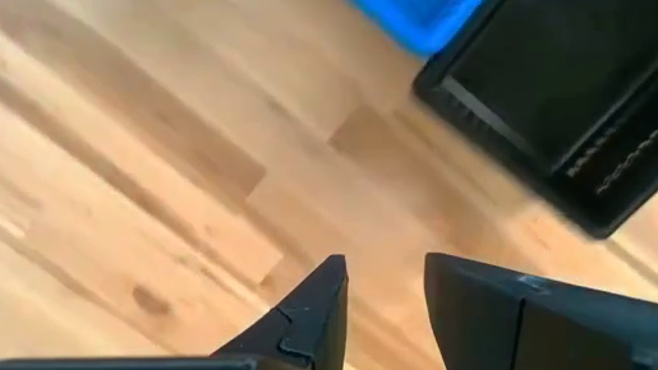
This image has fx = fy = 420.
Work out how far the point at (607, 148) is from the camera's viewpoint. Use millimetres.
214 mm
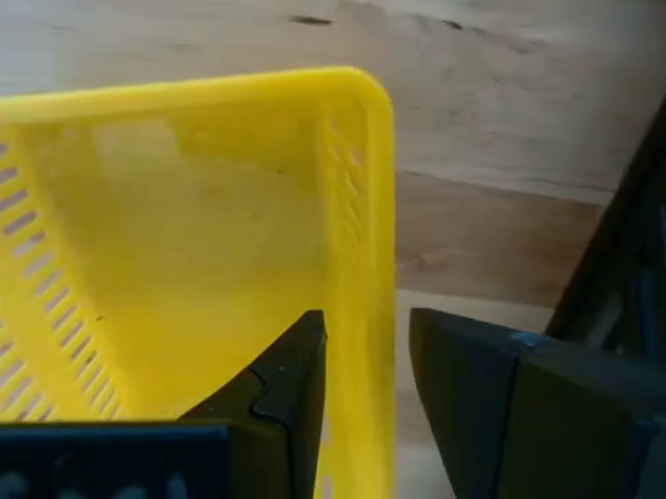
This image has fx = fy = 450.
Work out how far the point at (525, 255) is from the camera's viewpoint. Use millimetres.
169 mm
